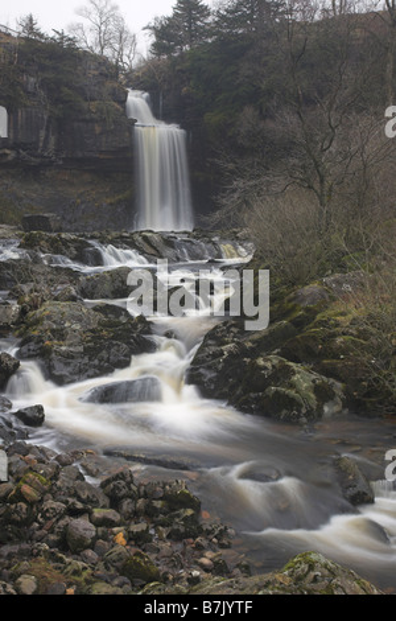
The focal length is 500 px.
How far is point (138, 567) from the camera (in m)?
3.828
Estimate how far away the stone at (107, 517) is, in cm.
457.8
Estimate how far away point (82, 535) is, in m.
4.191
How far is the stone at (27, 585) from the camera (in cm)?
344.5
